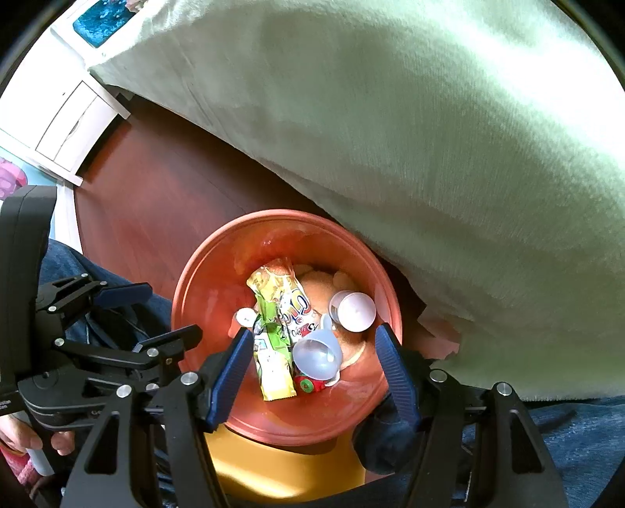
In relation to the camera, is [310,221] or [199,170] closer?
[310,221]

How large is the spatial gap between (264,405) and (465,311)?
0.249m

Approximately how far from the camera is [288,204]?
521 millimetres

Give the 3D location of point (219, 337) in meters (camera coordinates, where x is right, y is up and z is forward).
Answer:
(-0.134, -0.092, 0.310)

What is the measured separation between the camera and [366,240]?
208mm

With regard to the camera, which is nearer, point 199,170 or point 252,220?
point 252,220

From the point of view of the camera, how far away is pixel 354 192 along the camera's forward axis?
0.155m

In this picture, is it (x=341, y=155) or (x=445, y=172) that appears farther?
(x=341, y=155)

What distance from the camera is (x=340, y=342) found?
1.020ft

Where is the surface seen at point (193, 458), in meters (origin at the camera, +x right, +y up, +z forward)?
(-0.030, -0.046, 0.040)

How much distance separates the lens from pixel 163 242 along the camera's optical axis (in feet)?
1.910

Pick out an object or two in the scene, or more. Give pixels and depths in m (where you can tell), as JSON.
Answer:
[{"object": "red toy car", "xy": [308, 385], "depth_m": 0.286}, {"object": "clear cup", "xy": [316, 354]}]

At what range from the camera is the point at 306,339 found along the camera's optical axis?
286mm

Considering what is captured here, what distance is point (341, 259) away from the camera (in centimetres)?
29.3

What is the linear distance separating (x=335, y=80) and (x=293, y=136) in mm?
75

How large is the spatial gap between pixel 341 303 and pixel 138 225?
0.734 metres

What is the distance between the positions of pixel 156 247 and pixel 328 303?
55.3cm

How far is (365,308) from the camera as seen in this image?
26.7 centimetres
